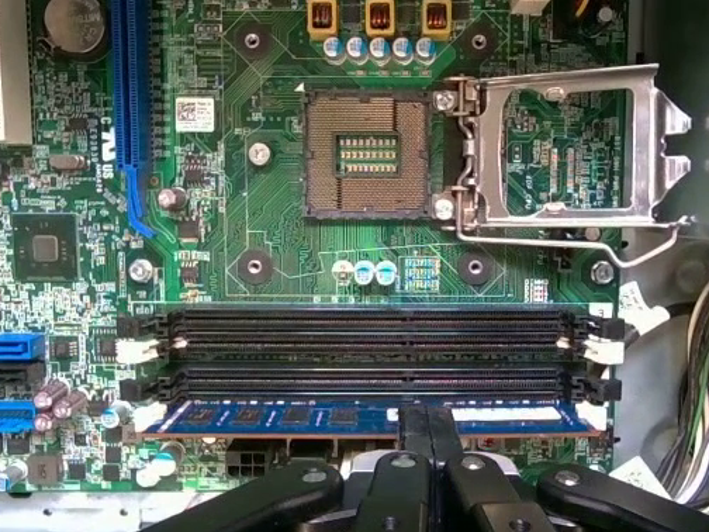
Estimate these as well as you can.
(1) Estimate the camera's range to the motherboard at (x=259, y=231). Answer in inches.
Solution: Looks like 7.5 inches.
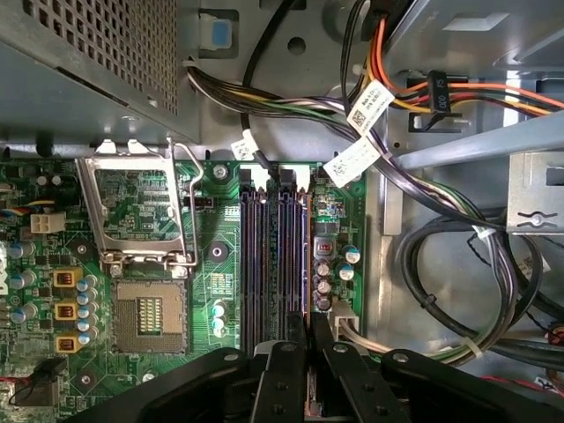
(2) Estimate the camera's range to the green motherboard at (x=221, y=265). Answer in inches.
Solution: Looks like 7.6 inches.
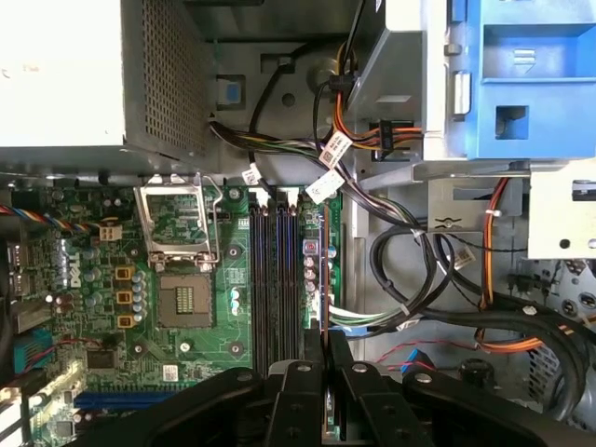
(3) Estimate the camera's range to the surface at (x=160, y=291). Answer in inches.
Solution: Looks like 10.9 inches.
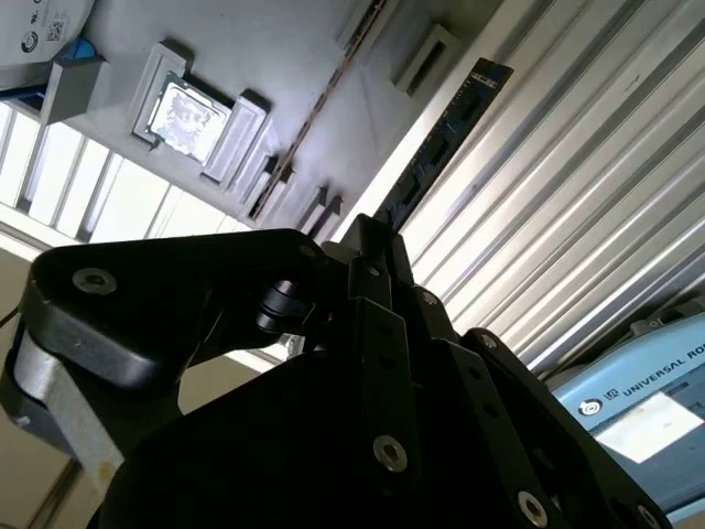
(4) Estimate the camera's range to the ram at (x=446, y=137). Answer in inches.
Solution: Looks like 5.7 inches.
